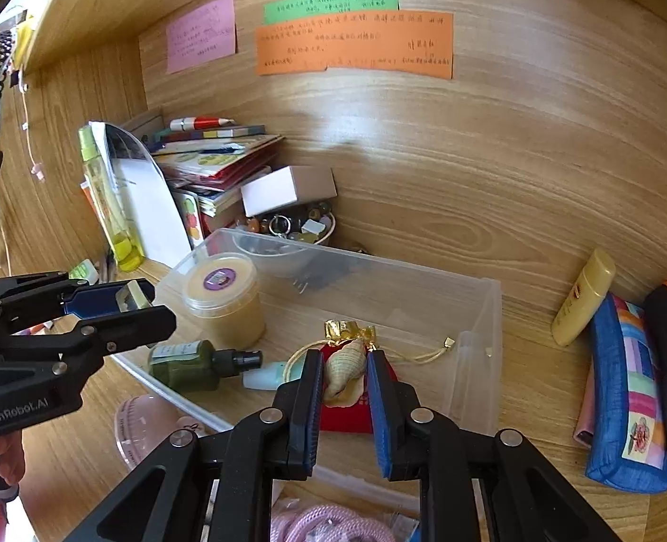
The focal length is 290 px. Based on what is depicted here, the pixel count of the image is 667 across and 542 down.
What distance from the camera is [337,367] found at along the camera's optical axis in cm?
11.7

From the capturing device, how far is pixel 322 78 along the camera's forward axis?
0.25m

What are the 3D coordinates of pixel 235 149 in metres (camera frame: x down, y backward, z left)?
(-0.123, -0.266, 0.099)

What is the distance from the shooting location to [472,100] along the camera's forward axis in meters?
0.20

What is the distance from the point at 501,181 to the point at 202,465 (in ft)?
0.93

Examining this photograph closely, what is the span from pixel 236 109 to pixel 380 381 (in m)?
0.35

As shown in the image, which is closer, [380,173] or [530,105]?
[530,105]

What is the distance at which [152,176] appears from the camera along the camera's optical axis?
0.816ft

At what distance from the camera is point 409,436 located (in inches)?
2.83

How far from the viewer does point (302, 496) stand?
15.0 cm

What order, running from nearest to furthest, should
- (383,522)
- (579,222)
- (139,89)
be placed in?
(383,522) → (579,222) → (139,89)

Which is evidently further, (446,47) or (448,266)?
(448,266)

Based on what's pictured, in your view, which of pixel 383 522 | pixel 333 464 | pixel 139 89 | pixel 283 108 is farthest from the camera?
pixel 139 89

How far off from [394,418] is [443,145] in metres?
0.24

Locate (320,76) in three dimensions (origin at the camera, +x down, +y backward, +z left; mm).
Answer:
(-194, -245, 14)

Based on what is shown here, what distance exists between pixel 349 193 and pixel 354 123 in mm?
78

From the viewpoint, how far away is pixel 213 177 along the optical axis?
24.8 centimetres

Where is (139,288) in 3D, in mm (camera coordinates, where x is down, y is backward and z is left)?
(8, -141, 111)

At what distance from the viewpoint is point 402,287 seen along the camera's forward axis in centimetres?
22.4

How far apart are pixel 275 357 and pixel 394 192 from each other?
0.20 m

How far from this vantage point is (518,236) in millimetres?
242

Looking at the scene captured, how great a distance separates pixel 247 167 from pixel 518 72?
10.64 inches

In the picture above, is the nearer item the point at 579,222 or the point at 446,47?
the point at 446,47
